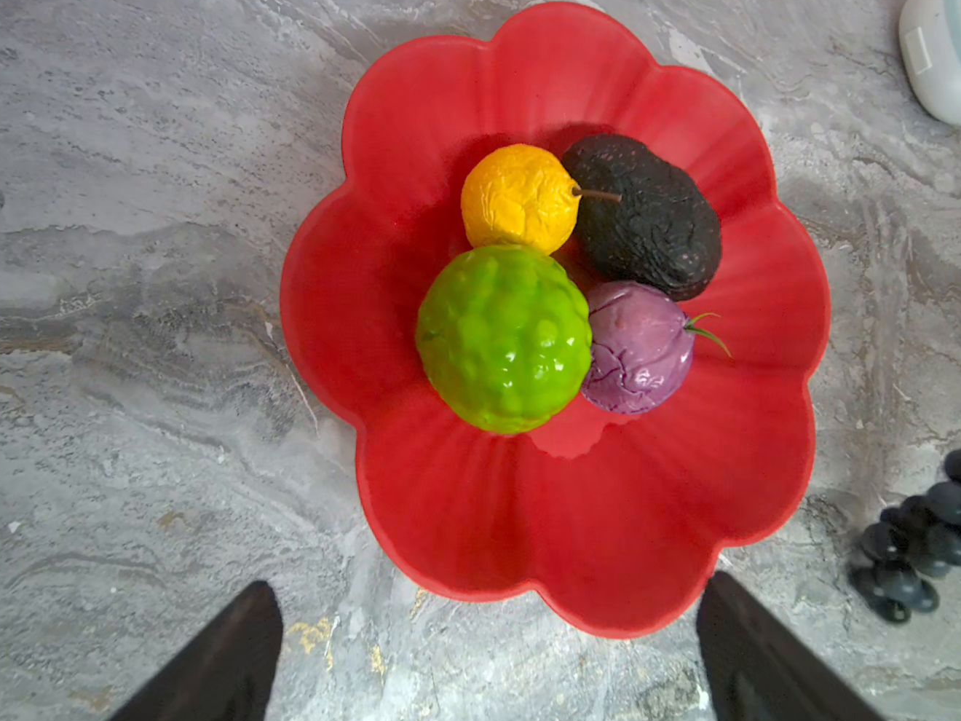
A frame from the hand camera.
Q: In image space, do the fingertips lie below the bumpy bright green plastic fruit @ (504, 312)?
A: yes
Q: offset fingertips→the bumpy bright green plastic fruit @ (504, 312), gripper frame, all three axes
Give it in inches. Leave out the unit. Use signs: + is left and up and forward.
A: [-0.3, +0.4, +3.9]
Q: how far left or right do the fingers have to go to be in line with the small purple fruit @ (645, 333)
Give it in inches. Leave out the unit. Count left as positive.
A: -2.7
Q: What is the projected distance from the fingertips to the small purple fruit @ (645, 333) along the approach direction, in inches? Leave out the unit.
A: 4.9
